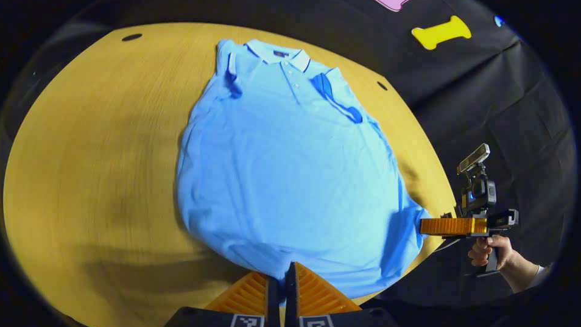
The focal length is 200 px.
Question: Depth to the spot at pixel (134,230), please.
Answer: about 12.6 cm

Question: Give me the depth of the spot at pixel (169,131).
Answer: about 19.5 cm

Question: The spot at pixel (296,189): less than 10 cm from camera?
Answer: no

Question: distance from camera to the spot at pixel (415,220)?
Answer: about 27.7 cm

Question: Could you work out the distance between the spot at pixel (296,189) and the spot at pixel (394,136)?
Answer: about 38.4 cm

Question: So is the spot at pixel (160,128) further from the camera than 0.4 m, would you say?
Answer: no

